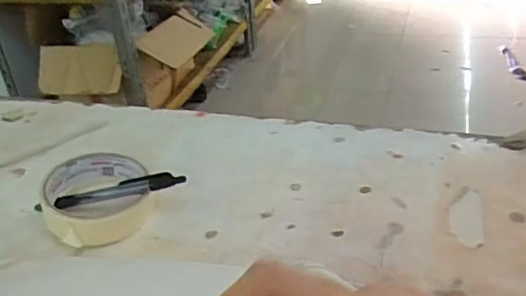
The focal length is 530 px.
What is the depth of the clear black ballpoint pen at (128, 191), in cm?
42.1
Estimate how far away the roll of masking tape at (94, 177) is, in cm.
42.5
